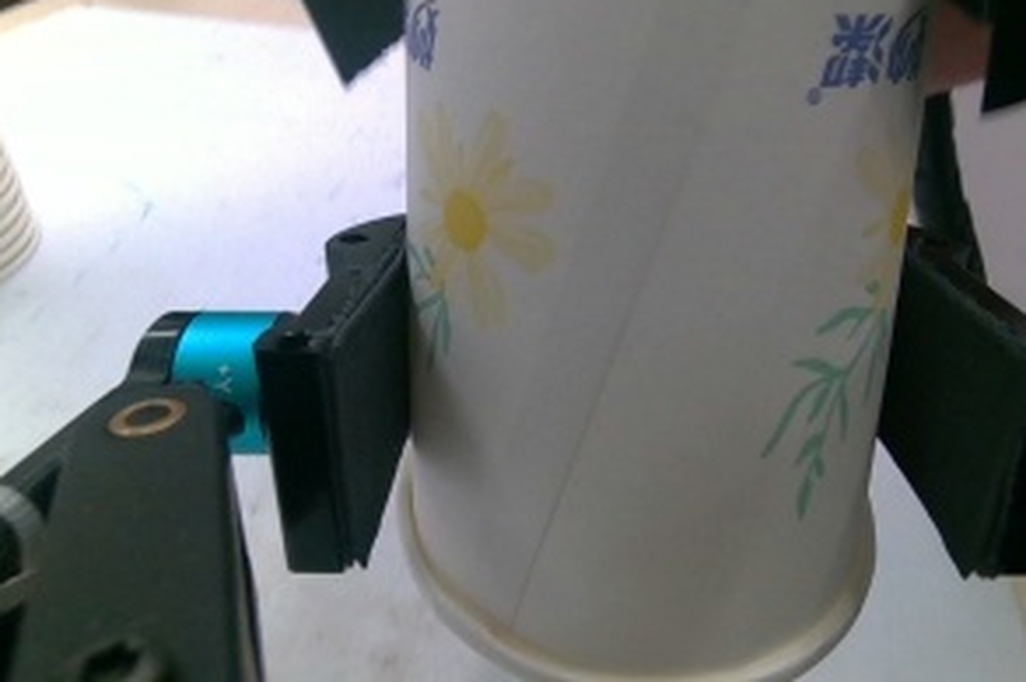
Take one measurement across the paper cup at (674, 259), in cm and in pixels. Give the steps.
Actual span ~ 5.0 cm
Edges: (412, 258), (899, 261)
Span in pixels = sqrt((899 - 412)**2 + (261 - 258)**2) = 487 px
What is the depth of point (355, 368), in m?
0.08
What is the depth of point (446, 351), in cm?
8.1
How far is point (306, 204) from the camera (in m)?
0.32
